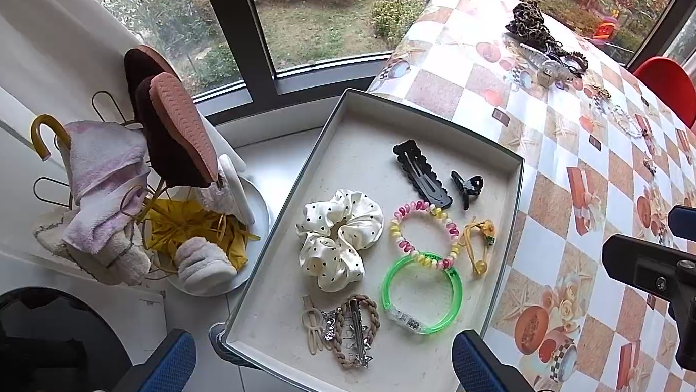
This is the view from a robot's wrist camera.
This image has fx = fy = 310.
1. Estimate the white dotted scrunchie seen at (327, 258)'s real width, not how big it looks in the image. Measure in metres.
Close to 0.062 m.
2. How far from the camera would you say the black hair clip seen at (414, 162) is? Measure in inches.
The black hair clip seen at (414, 162) sits about 12.3 in away.
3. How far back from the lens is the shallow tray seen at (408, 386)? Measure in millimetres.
Roughly 266 mm.
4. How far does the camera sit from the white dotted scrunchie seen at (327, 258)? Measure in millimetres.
The camera is 241 mm from the white dotted scrunchie seen at (327, 258).
